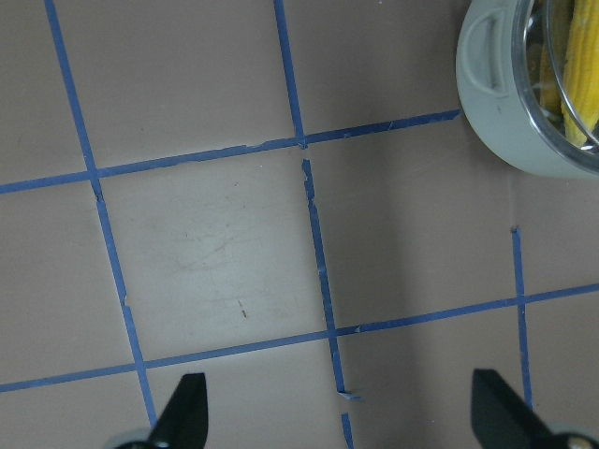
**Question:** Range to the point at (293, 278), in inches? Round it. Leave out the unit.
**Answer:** 21

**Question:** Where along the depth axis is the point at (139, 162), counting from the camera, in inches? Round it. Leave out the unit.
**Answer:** 19

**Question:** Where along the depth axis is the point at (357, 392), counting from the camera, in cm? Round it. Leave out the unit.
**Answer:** 56

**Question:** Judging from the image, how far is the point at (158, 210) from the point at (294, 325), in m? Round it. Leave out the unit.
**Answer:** 0.21

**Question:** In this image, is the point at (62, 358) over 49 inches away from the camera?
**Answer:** nope

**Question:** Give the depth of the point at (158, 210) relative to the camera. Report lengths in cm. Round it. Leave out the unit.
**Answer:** 50

